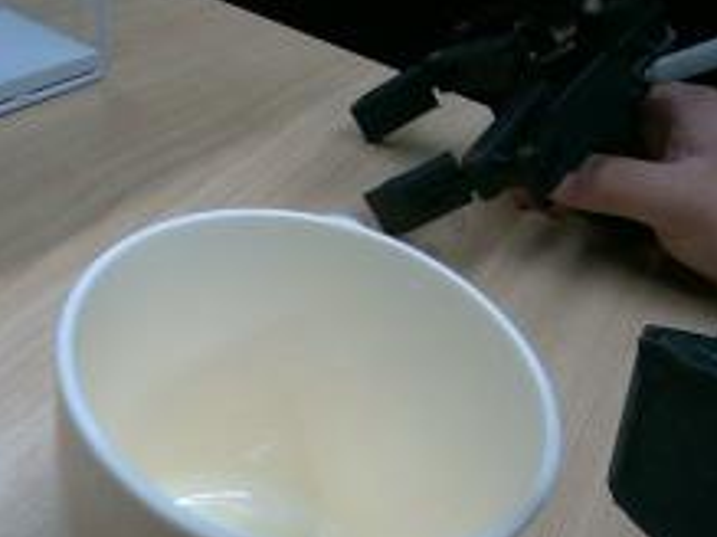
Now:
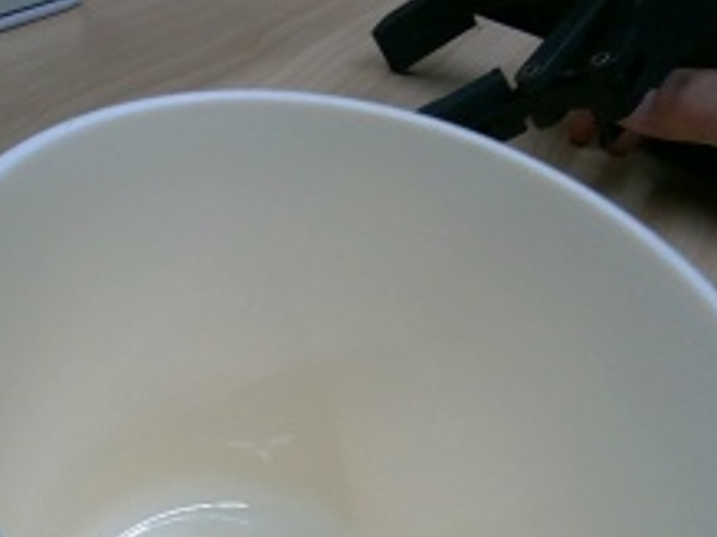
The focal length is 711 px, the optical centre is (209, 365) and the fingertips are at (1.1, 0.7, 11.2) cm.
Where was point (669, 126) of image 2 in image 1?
[589, 200]
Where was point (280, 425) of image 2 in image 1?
[264, 437]
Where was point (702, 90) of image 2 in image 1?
[611, 172]
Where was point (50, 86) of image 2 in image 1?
[78, 153]
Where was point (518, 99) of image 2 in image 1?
[463, 178]
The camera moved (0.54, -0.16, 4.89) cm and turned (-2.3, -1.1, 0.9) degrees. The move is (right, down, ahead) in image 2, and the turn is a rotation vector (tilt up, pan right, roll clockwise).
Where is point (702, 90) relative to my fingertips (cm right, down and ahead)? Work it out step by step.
In image 1: (611, 172)
Lens distortion: small
Without the rotation = (611, 172) rotated by (2.3, 1.1, -0.9) degrees = (631, 132)
Disparity in x = 631 - 702 = -71 px
Pixels from centre = 631 - 209 = 422 px
Depth = (focal length * move right - pixels from centre * move ahead) / disparity = (711 * 0.54 - 422 * 4.89) / (-71) = (383.94 - 2063.58) / (-71) = -1679.64 / (-71) = 23.7 cm
Right of the camera ≈ 16.6 cm
Down from the camera ≈ -9.3 cm
Offset = (right, down, depth) - fingertips = (16.6, -9.3, 23.7) - (1.1, 0.7, 11.2) = (15.5, -10.0, 12.5) cm
Would the fingertips close on that exact spot? no
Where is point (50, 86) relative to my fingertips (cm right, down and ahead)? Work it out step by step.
In image 1: (78, 153)
Lens distortion: small
Without the rotation = (78, 153) rotated by (2.3, 1.1, -0.9) degrees = (87, 124)
Disparity in y = 124 - 86 = 38 px
Pixels from centre = 124 - 365 = -241 px
Depth = (focal length * move down - pixels from centre * move ahead) / disparity = (711 * (-0.16) - (-241) * 4.89) / 38 = (-113.76 - (-1178.49)) / 38 = 1064.73 / 38 = 28.0 cm
Right of the camera = (x - centre x) * depth / focal length = (50 - 209) * 28.0 / 711 = -6.3 cm
Down from the camera = (y - centre y) * depth / focal length = (86 - 365) * 28.0 / 711 = -11.0 cm
Offset = (right, down, depth) - fingertips = (-6.3, -11.0, 28.0) - (1.1, 0.7, 11.2) = (-7.4, -11.7, 16.8) cm
Would the fingertips close on that exact spot? no
